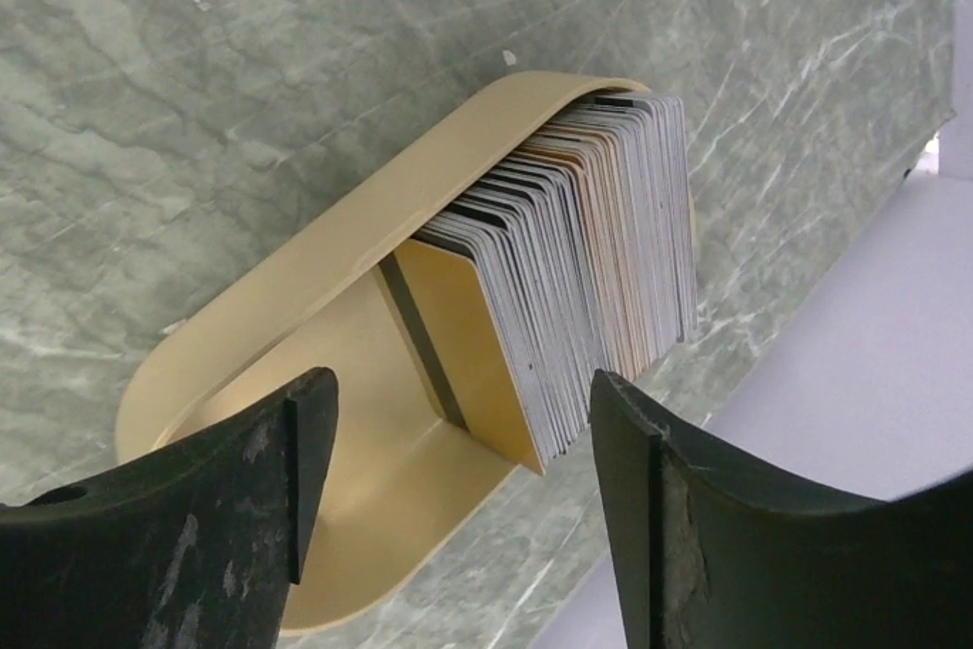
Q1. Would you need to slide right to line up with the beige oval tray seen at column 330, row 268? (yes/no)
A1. No.

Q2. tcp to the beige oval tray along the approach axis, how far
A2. 0.020 meters.

